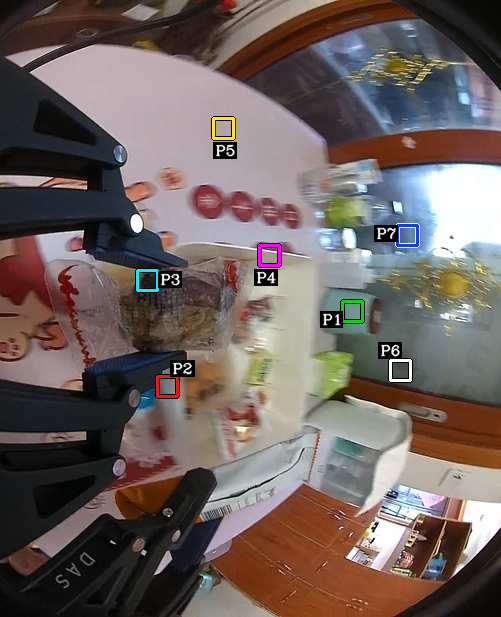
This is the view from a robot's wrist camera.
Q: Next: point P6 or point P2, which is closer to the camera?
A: point P2
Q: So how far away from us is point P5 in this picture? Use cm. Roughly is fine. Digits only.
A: 33
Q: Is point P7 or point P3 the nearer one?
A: point P3
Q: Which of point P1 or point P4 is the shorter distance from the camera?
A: point P4
